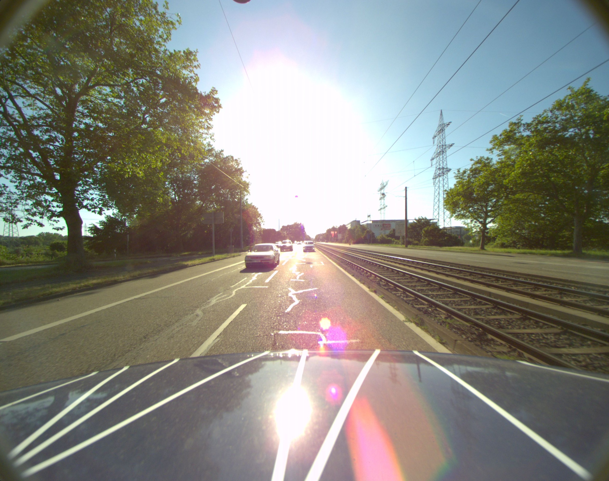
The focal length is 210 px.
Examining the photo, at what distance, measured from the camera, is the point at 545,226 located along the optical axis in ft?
99.0

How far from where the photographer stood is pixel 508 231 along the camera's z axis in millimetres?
36167

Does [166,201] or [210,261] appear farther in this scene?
[210,261]

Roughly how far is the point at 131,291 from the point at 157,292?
101cm

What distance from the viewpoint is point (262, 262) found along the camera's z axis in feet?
39.8

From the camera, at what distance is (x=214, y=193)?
30528mm

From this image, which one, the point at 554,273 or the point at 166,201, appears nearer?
the point at 554,273

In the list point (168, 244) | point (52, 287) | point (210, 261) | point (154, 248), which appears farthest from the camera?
point (168, 244)

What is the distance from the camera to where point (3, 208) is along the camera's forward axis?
1199 centimetres

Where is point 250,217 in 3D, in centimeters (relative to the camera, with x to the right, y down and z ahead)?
(-1111, -514, 4331)

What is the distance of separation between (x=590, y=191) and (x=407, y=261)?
54.9 ft

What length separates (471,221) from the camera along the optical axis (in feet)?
107

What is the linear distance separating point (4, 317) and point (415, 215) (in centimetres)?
7242

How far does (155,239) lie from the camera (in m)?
30.9

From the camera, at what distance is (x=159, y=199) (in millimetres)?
13188

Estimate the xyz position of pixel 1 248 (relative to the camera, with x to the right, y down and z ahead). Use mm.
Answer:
(-33451, 578, 23495)

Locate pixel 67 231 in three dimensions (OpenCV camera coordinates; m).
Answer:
(-12.76, -0.60, 11.44)

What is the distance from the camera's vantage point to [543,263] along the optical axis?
13889 millimetres

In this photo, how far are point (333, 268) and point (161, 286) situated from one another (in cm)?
817

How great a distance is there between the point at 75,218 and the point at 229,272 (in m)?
8.76

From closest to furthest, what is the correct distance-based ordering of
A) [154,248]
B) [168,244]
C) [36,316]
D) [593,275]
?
[36,316], [593,275], [154,248], [168,244]

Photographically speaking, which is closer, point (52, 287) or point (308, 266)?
point (52, 287)

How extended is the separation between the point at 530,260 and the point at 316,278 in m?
17.9
